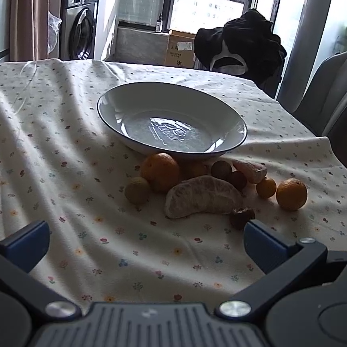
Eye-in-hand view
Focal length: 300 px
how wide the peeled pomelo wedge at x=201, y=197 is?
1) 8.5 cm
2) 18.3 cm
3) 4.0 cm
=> 3) 4.0 cm
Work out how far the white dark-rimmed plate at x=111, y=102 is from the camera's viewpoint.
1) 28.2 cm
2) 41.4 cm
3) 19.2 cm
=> 2) 41.4 cm
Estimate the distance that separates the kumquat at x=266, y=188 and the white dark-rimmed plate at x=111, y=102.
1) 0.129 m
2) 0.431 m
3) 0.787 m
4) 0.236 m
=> 4) 0.236 m
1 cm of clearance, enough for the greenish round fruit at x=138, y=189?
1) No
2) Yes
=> 1) No
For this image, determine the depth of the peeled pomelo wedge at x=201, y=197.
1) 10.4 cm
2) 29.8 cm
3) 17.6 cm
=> 2) 29.8 cm
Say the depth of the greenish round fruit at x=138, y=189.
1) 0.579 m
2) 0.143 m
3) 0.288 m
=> 3) 0.288 m
